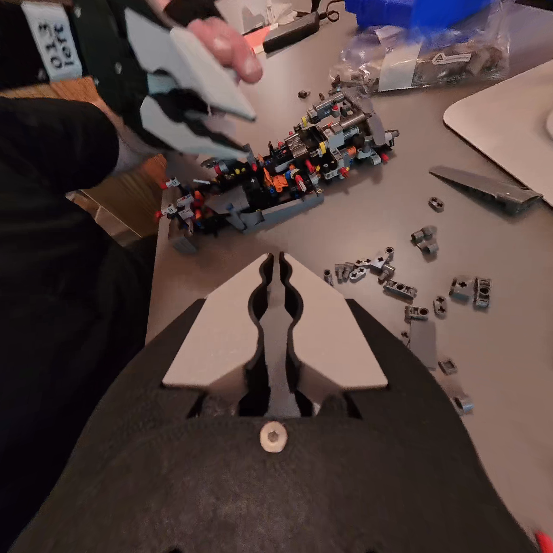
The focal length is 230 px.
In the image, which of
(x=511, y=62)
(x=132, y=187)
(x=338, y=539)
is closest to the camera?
(x=338, y=539)

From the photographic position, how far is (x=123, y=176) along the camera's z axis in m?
0.585

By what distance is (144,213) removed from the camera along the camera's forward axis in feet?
2.246

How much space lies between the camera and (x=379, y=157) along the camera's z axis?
25.8 centimetres

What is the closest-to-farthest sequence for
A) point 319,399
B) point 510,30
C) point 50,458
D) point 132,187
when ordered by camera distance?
point 319,399 → point 50,458 → point 510,30 → point 132,187

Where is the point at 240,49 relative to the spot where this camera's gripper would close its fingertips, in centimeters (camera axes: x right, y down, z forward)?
(-2.5, -14.3, 0.9)

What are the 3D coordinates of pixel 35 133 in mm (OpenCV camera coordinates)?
(-293, -174, 282)

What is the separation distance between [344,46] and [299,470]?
2.038 feet

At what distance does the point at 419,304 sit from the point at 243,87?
561 mm

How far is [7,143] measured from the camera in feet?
0.851

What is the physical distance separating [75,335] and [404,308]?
0.993ft

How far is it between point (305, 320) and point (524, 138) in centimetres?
29.3

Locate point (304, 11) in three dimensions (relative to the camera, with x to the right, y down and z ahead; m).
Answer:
(0.076, -0.729, 0.639)

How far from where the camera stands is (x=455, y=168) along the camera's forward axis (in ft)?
0.748

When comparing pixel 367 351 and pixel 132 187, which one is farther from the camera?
pixel 132 187

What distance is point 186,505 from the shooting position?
4.0cm

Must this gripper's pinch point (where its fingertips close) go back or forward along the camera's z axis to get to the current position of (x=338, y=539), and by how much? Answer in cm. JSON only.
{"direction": "back", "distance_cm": 11.5}

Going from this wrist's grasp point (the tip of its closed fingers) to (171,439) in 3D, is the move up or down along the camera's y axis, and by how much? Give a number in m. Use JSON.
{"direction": "down", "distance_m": 0.049}

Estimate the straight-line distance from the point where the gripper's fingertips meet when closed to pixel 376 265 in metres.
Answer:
0.096

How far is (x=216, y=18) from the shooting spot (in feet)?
0.545

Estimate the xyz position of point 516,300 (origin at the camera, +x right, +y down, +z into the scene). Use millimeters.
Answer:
(166, 17, 161)

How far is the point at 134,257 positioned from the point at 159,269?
86 mm

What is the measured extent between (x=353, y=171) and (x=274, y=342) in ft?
0.702

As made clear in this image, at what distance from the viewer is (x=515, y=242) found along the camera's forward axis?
7.03 inches

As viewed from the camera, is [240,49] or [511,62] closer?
[240,49]

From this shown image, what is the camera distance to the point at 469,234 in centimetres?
19.3

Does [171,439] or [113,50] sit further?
[113,50]
